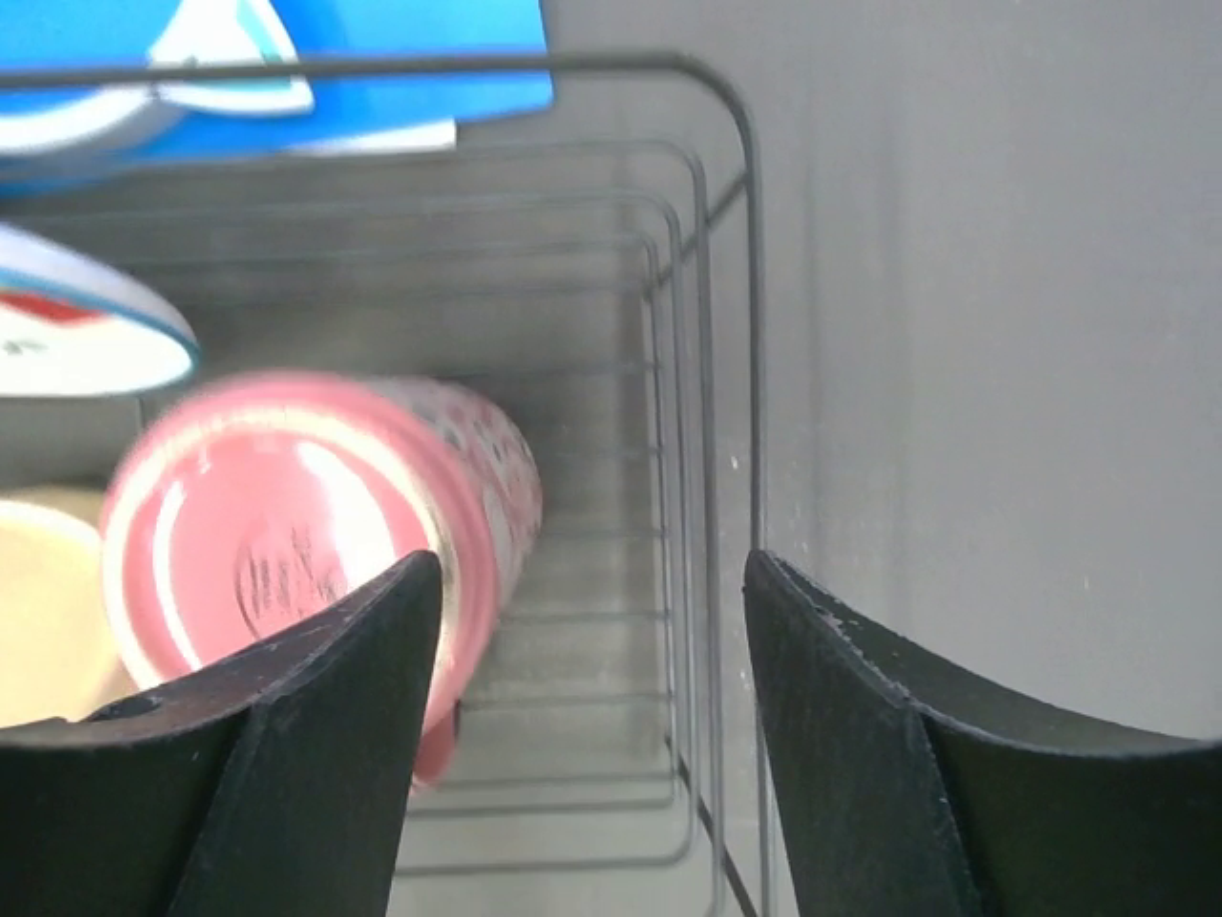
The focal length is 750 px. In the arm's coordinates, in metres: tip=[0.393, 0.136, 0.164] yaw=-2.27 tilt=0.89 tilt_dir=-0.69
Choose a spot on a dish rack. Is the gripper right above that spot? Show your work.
Dish rack: at (562, 262)
Where the gripper would land: (599, 524)
Offset right in the picture: about -0.015 m
Offset up in the picture: about 0.101 m
Picture right, in the arm's axes = (cos(yaw), sin(yaw)) = (cos(-2.27), sin(-2.27)) = (-0.644, -0.765)
Picture up, in the arm's axes = (-sin(yaw), cos(yaw)) = (0.765, -0.644)
Move = offset right * picture right + offset up * picture up = -0.015 * (-0.644, -0.765) + 0.101 * (0.765, -0.644) = (0.087, -0.054) m
New position = tip + move = (0.393, 0.136) + (0.087, -0.054) = (0.480, 0.082) m
Distance to move = sqrt(0.087^2 + (-0.054)^2) = 0.102 m
Lined up (within 0.02 m)? 0.102 >= 0.02, so no
